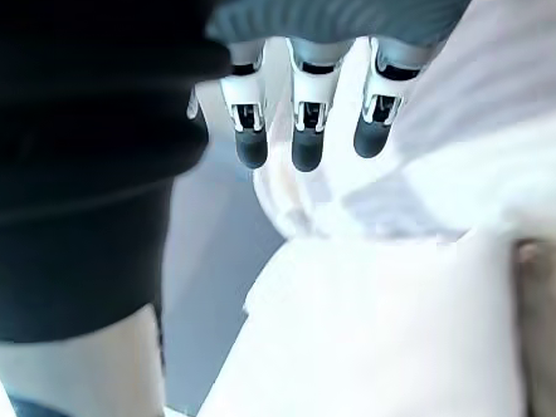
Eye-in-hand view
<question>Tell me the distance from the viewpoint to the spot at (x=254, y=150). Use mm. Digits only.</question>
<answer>207</answer>
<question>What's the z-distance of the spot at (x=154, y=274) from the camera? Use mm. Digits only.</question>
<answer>64</answer>
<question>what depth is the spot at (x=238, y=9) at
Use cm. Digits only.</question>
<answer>8</answer>
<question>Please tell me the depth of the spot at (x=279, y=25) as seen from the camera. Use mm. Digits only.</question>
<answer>86</answer>
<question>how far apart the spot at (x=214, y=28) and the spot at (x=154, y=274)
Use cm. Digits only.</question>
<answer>5</answer>
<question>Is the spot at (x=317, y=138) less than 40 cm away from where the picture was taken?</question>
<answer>yep</answer>
